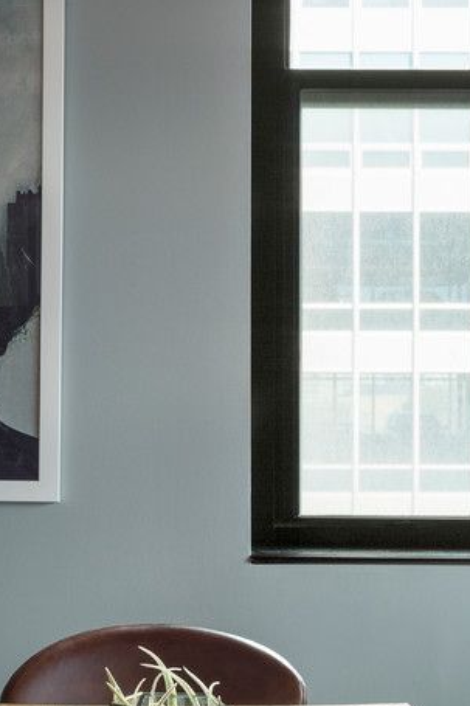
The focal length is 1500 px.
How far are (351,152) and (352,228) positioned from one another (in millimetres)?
183

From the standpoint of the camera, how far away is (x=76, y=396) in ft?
11.6

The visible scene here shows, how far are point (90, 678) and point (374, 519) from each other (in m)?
1.01

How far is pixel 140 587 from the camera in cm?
355

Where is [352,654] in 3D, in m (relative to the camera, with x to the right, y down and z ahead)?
(0.27, 0.69, 3.57)

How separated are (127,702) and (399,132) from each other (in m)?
2.03

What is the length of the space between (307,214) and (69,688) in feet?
4.30

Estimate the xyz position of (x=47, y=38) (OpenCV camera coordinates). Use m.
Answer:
(-0.44, -0.74, 3.46)

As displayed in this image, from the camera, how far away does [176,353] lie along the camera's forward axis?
11.6 feet

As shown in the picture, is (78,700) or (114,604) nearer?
(78,700)

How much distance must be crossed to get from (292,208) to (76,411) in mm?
702

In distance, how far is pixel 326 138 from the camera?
3596mm

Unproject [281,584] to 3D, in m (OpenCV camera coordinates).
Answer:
(0.11, 0.53, 3.55)

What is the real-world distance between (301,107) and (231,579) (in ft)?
3.68

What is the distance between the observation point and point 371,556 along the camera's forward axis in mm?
3577

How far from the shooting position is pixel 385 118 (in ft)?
11.8

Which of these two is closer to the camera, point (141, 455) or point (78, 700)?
point (78, 700)

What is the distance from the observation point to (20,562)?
3539mm

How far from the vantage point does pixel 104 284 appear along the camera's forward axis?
3519 mm

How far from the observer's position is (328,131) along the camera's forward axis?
3.59 meters
